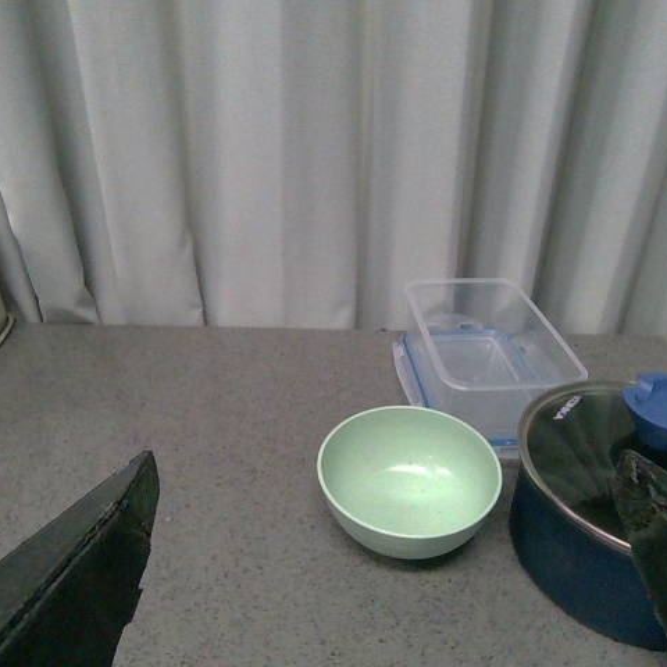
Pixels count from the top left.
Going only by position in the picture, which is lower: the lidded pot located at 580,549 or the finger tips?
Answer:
the lidded pot located at 580,549
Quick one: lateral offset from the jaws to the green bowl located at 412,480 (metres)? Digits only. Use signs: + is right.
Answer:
0.060
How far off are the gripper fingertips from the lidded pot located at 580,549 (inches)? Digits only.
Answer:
11.8
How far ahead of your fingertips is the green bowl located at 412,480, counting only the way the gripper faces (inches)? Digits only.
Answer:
10.5
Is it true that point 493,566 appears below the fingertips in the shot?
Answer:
yes
